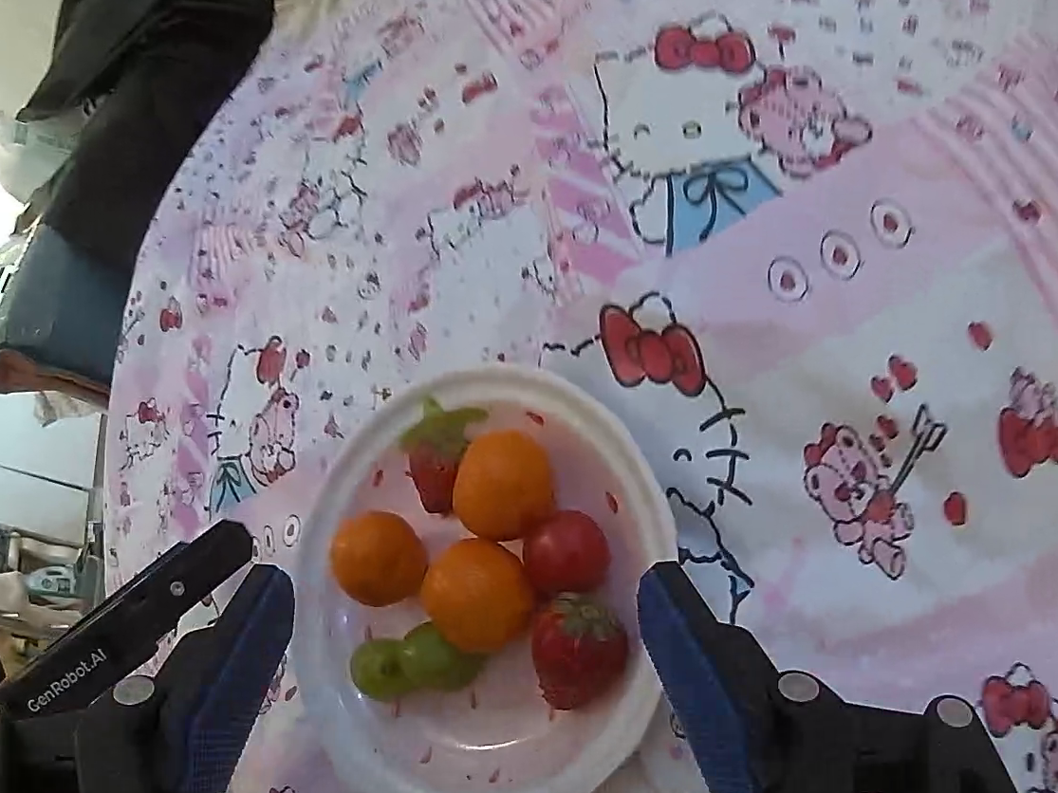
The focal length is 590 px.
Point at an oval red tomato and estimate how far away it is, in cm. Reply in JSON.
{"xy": [565, 553], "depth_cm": 20.0}
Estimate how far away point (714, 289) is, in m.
0.192
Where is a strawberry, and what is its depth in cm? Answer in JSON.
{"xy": [581, 648], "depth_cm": 17.9}
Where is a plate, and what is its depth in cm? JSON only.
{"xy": [486, 759], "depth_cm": 21.2}
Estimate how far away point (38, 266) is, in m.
0.495
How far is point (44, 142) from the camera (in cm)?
81.2
